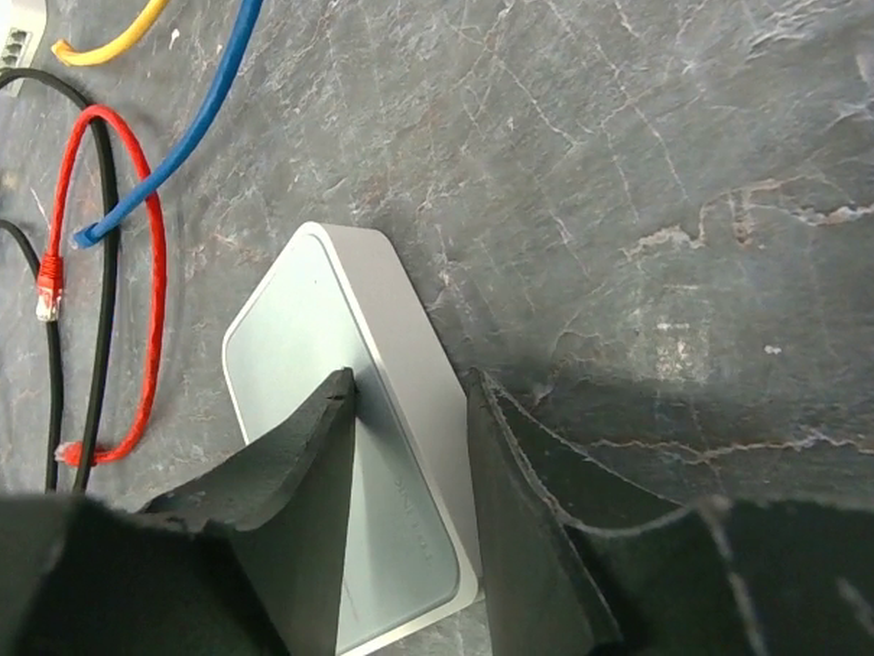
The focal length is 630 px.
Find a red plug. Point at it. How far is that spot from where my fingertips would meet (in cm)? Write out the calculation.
Where the fingertips would meet: at (412, 383), depth ≈ 14.9 cm
Red plug: at (52, 262), depth ≈ 39.4 cm
Forward = object depth - fingertip depth = 39.4 - 14.9 = 24.5 cm
Right of the fingertips ≈ -23.1 cm
Down from the fingertips ≈ -4.8 cm
Straight-line distance = sqrt(forward^2 + right^2 + down^2) = sqrt(24.5^2 + (-23.1)^2 + (-4.8)^2) = 34.0 cm
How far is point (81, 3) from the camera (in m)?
0.38
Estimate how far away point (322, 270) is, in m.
0.16
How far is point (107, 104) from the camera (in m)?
0.34
